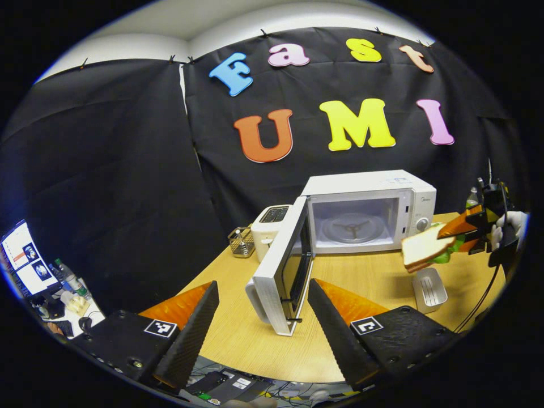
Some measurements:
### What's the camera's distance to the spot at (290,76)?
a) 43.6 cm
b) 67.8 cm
b

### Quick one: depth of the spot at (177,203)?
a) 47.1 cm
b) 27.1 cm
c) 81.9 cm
c

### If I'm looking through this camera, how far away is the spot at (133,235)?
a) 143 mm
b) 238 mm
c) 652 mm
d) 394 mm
c

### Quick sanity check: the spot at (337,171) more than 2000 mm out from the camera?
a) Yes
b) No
b

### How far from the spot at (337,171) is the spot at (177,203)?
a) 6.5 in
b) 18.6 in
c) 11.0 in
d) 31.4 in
d

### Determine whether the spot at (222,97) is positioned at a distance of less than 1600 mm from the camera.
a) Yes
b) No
a

